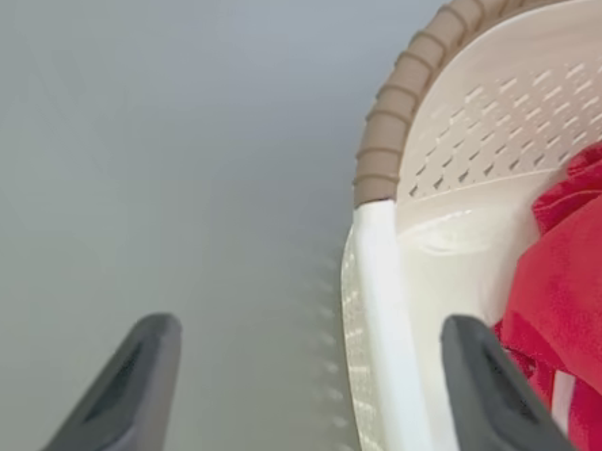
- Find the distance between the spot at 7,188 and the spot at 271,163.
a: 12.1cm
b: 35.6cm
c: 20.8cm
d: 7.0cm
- a
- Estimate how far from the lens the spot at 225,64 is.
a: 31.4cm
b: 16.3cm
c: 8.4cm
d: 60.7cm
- a
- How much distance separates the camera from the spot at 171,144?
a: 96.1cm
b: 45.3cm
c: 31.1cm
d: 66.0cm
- c
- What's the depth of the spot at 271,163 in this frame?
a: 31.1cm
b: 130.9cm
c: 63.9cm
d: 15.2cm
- a
